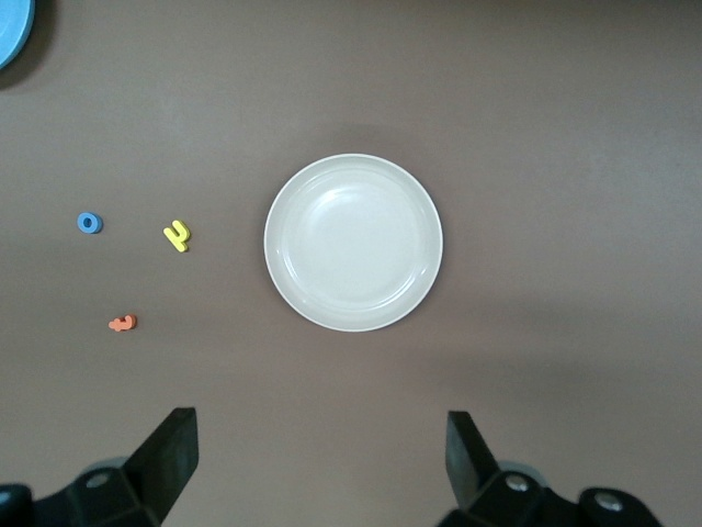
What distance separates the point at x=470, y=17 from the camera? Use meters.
0.454
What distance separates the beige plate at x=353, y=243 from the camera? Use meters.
0.491
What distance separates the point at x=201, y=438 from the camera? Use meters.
0.547
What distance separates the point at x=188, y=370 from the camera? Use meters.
0.533
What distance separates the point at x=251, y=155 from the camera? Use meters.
0.488
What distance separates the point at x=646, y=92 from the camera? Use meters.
0.455
